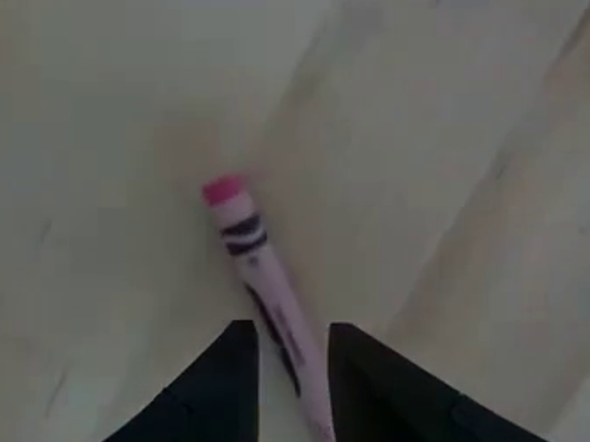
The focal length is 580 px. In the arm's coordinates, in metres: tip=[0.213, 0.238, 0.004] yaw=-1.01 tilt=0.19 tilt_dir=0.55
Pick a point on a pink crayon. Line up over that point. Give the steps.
Pink crayon: at (228, 198)
Going straight down, the gripper lands at: (290, 319)
Error right in the picture ≈ -0.014 m
Error up in the picture ≈ 0.027 m
Picture right, in the arm's axes = (cos(yaw), sin(yaw)) = (cos(-1.01), sin(-1.01)) = (0.532, -0.847)
Picture up, in the arm's axes = (-sin(yaw), cos(yaw)) = (0.847, 0.532)
Move = error right × picture right + error up × picture up = -0.014 × (0.532, -0.847) + 0.027 × (0.847, 0.532) = (0.015, 0.026) m
Goal = tip + move = (0.213, 0.238) + (0.015, 0.026) = (0.228, 0.264) m
Length of the move = √(0.015² + 0.026²) = 0.030 m
Lined up before moving (within 0.02 m)? 0.030 ≥ 0.02, so no
